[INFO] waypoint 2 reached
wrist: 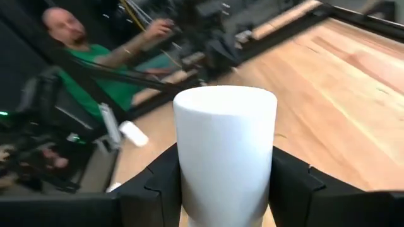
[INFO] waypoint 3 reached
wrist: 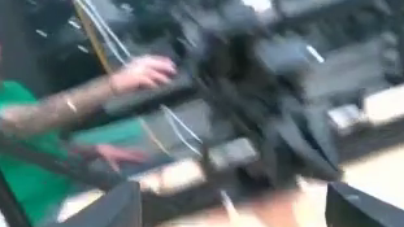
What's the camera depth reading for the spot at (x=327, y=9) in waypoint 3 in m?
About 1.041 m.
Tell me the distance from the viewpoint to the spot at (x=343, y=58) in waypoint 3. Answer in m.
Roughly 3.288 m from the viewpoint.
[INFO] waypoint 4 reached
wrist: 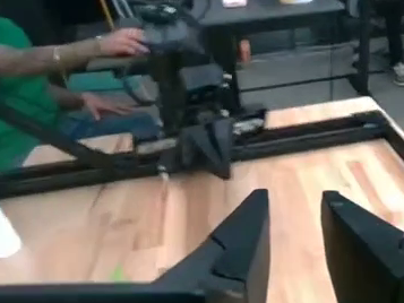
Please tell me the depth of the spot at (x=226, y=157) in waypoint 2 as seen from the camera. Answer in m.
About 0.071 m from the camera.
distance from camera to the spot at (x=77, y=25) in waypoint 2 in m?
The camera is 1.324 m from the spot at (x=77, y=25) in waypoint 2.
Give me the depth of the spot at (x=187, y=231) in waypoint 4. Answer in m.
Around 0.549 m.
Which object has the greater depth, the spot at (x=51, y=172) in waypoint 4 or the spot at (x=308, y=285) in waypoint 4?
Probably the spot at (x=51, y=172) in waypoint 4.
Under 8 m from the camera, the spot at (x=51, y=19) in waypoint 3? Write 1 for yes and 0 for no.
1
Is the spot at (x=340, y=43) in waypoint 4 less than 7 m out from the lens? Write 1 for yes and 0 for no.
1
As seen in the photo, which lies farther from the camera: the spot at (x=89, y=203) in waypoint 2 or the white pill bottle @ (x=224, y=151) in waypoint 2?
Farther: the white pill bottle @ (x=224, y=151) in waypoint 2
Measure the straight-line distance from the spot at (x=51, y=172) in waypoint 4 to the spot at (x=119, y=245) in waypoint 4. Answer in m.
Just about 0.272 m.
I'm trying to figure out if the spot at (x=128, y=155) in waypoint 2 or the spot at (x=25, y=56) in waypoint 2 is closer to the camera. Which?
Closer: the spot at (x=128, y=155) in waypoint 2
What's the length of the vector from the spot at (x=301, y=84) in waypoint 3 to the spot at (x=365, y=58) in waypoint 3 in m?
My estimate is 2.960 m.
